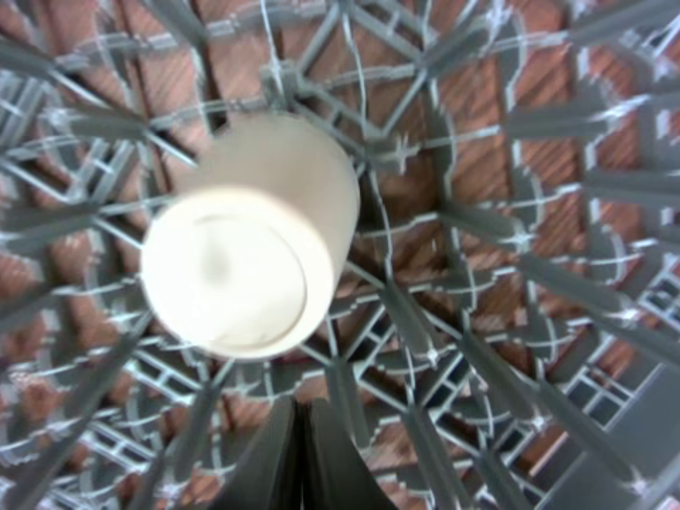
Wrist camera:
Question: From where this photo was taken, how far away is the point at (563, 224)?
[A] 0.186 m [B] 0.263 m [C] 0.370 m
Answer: B

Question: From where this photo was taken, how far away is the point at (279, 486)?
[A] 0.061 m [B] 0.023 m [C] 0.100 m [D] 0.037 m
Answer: A

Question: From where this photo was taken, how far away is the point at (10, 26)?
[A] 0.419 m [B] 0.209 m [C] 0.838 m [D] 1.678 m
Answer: B

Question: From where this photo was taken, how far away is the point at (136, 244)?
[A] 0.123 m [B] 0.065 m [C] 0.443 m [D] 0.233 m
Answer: D

